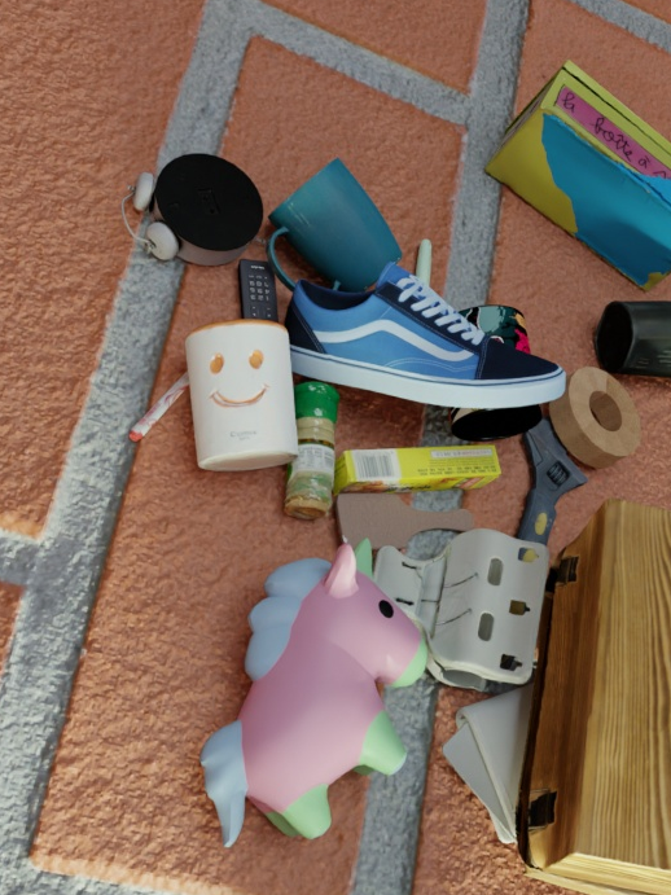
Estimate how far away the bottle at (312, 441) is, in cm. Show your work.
Opposite edges: (319, 381), (306, 519)
Actual span parallel to the image plane: about 11.5 cm
Span in pixels = sqrt((319 - 306)^2 + (519 - 381)^2) = 139 px
Focal length: about 1190 px
Depth = focal length * actual span / span in pixels = 1190 * 11.5 / 139 = 98.5 cm
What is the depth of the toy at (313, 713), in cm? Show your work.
Opposite edges: (339, 546), (232, 845)
Actual span parallel to the image plane: about 23.5 cm
Span in pixels = sqrt((339 - 232)^2 + (845 - 546)^2) = 318 px
Depth = focal length * actual span / span in pixels = 1190 * 23.5 / 318 = 87.9 cm
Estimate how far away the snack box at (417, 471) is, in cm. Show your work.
Opposite edges: (335, 471), (500, 466)
Actual span parallel to the image plane: about 14.2 cm
Span in pixels = sqrt((500 - 335)^2 + (471 - 466)^2) = 165 px
Depth = focal length * actual span / span in pixels = 1190 * 14.2 / 165 = 102.4 cm
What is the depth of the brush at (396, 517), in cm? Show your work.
Opposite edges: (337, 521), (473, 521)
Actual span parallel to the image plane: about 11.7 cm
Span in pixels = 473 - 337 = 136 px
Depth = focal length * actual span / span in pixels = 1190 * 11.7 / 136 = 102.4 cm
